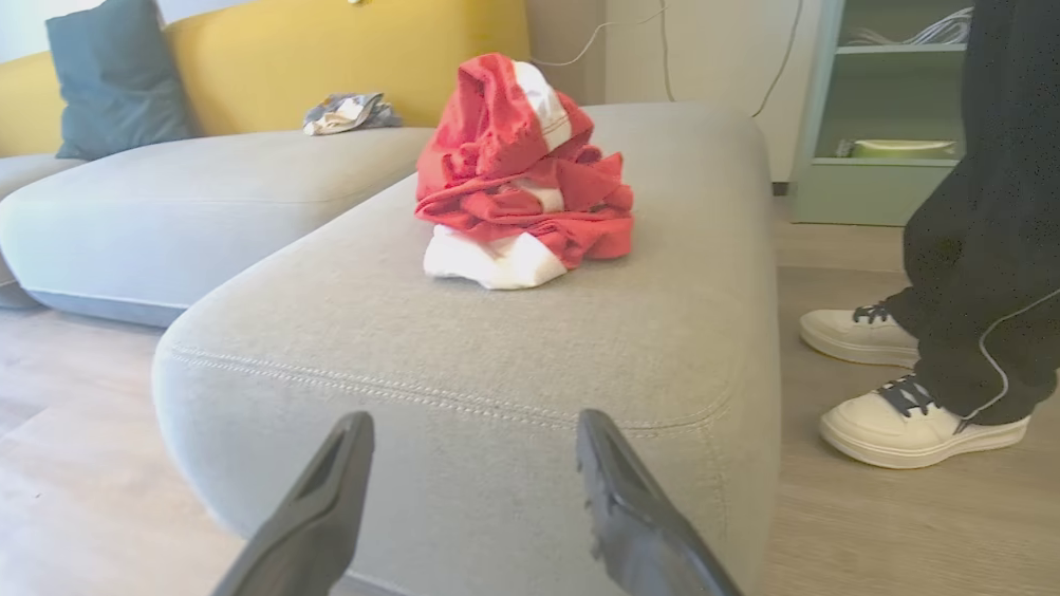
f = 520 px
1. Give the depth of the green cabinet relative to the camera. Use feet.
4.5
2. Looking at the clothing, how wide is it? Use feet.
0.6
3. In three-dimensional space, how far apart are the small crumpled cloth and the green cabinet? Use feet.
4.5
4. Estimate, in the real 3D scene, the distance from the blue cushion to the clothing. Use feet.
5.0
